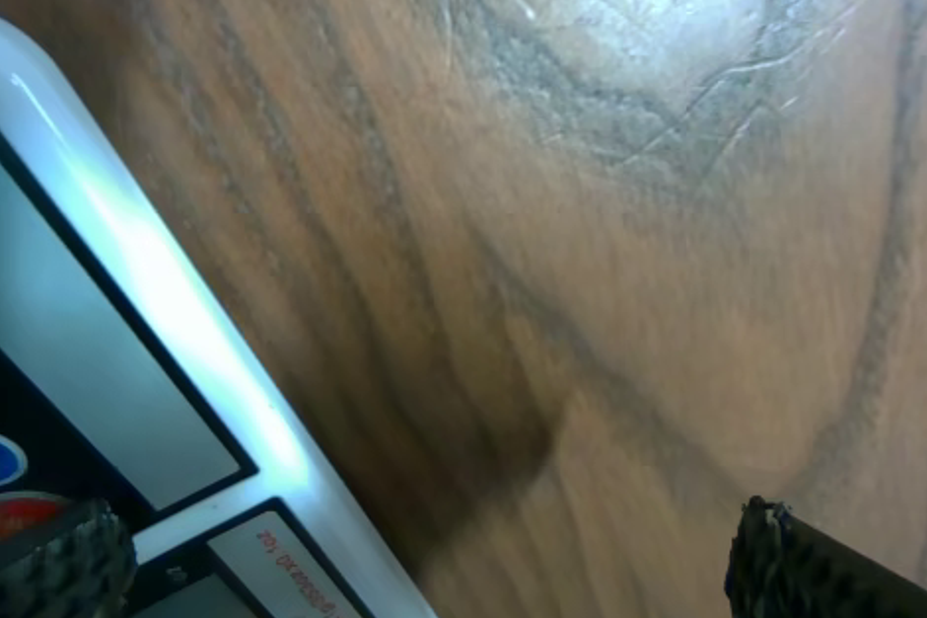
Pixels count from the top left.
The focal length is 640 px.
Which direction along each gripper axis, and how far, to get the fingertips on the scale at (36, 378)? Left: 5.3 cm / up: 2.7 cm / forward: 0.2 cm
